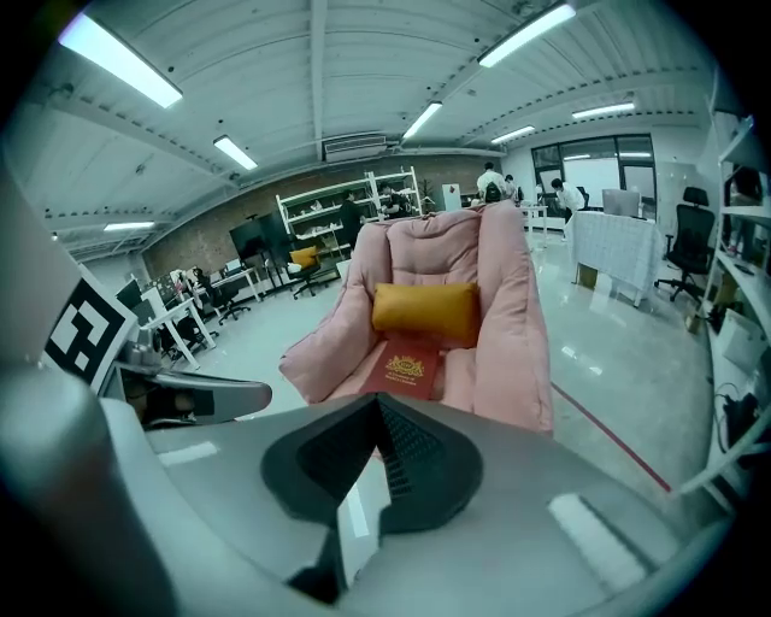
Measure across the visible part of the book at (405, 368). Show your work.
Actual size: about 16.8 cm
Endpoints: (375, 366), (435, 371)
Apparent size = sqrt((435 - 375)^2 + (371 - 366)^2) = 60 px
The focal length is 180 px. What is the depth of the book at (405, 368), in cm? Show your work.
Distance = focal length * actual size / apparent size = 180 * 16.8 / 60 = 50.4 cm
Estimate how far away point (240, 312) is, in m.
3.266
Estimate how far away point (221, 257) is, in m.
3.485
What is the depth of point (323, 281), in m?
3.454
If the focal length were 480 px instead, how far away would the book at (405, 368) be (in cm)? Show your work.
Distance = focal length * actual size / apparent size = 480 * 16.8 / 60 = 134.4 cm
